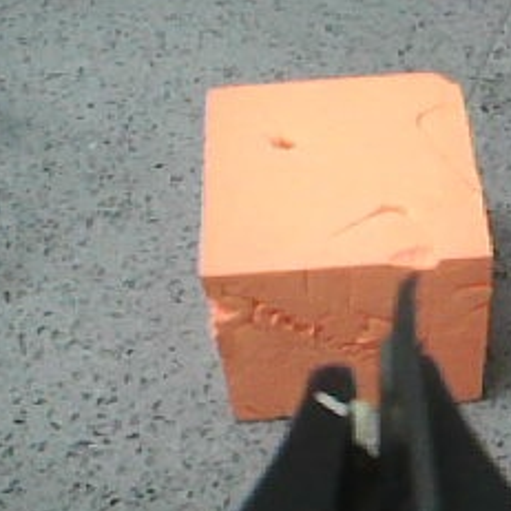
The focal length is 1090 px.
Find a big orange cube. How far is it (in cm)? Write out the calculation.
Pixel: (341, 189)
Edge pixels: (200, 256), (487, 233)
Apparent size = √((487 − 200)² + (256 − 233)²) = 288 px
Real size ≈ 6.2 cm
Depth = focal length × real size / apparent size = 1090 × 6.2 / 288 = 23.5 cm
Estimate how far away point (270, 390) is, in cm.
26.1
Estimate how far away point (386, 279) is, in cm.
23.4
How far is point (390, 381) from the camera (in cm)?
10.6
